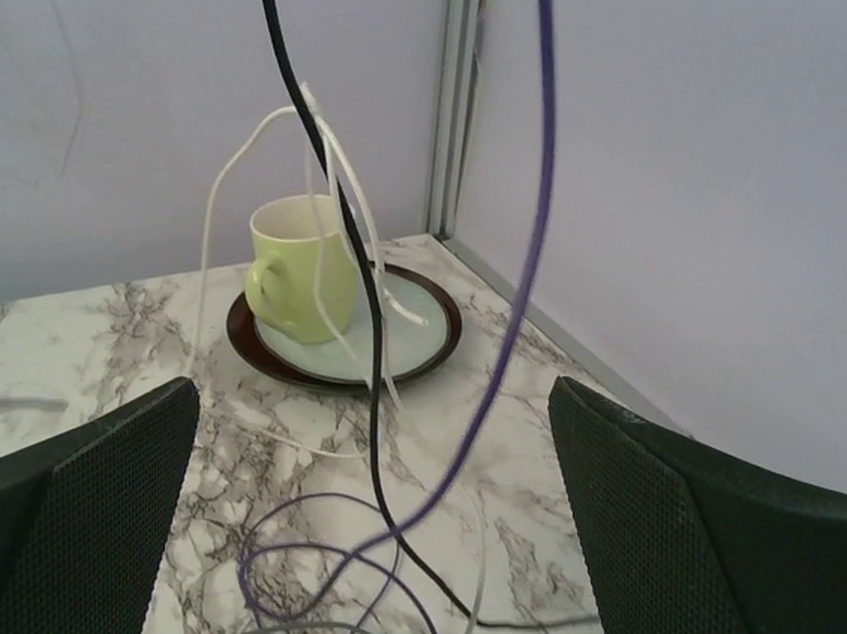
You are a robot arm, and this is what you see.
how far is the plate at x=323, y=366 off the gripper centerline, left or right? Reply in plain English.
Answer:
The TCP must translate sideways to align with the plate, by 0.043 metres left.
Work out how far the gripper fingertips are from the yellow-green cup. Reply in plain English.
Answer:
From the fingertips, the distance to the yellow-green cup comes to 0.306 metres.
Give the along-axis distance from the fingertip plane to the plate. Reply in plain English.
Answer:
The axial distance from the jaws to the plate is 0.191 metres.
